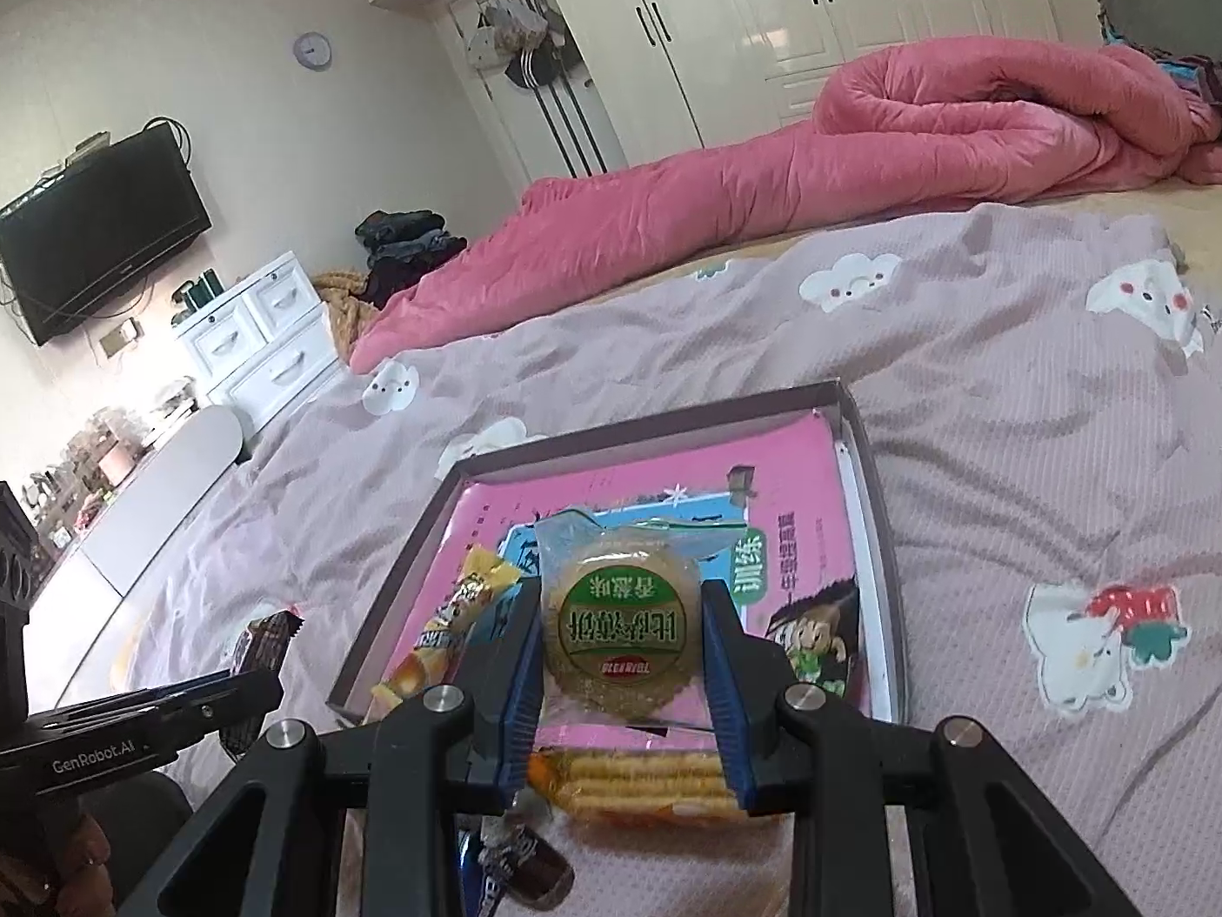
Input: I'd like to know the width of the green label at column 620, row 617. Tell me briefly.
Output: That'd be about 2.5 cm.
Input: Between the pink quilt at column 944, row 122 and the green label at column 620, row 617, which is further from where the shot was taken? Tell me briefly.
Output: The pink quilt, I'd say.
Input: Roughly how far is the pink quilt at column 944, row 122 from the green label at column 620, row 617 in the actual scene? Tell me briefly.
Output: Roughly 92.9 cm in a straight line.
